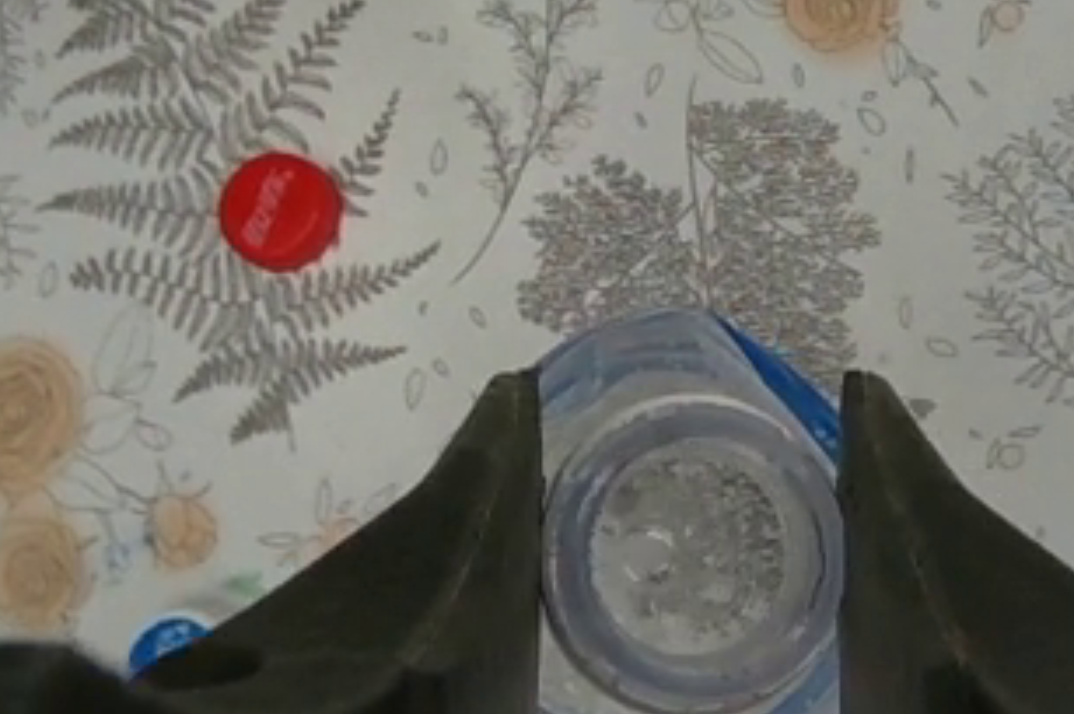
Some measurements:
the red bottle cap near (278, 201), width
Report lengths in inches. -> around 1.2 inches
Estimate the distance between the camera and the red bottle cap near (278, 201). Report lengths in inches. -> around 13.7 inches
